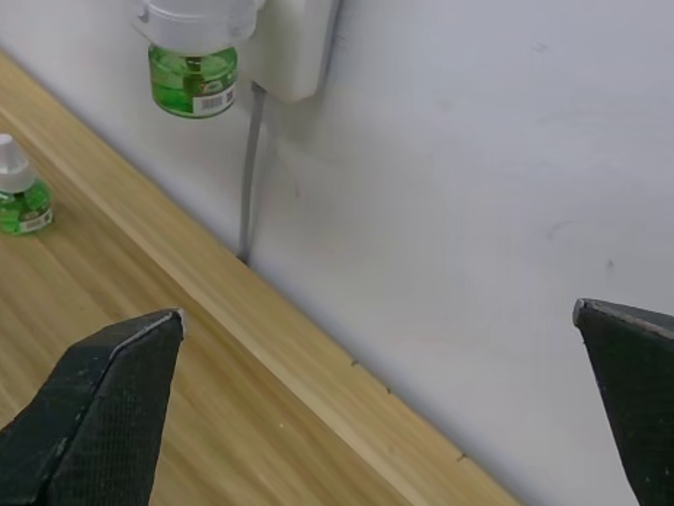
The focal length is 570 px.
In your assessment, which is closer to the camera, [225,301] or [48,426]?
[48,426]

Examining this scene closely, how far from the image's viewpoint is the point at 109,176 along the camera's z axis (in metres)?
0.520

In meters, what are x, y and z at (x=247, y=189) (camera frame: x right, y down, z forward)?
(-0.074, -0.052, 0.474)

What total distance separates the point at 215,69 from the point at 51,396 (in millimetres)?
222

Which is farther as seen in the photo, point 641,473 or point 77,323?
point 77,323

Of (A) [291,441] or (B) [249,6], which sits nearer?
(B) [249,6]

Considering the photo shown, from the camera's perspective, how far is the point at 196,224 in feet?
1.589

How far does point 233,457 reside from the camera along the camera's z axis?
353mm

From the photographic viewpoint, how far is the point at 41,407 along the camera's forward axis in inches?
2.62

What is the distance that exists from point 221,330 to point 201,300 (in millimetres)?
33

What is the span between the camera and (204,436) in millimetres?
361

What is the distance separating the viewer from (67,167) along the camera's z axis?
52.3 cm

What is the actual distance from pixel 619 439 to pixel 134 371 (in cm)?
7.5

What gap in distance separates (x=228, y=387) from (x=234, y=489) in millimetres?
71

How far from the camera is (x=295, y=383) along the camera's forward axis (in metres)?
0.398

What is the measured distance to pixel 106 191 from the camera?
50.6 cm

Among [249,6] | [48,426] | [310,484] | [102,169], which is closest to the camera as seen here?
[48,426]

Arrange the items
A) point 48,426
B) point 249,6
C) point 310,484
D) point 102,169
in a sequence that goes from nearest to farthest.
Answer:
point 48,426, point 249,6, point 310,484, point 102,169

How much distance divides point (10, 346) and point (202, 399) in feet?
0.466

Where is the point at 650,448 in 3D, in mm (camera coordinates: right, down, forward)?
(44, 27, 79)

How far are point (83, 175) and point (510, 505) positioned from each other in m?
0.443

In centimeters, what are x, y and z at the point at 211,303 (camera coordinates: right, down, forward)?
(-9.6, 3.8, 43.5)

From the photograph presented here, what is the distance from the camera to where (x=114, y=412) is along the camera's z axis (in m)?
0.072
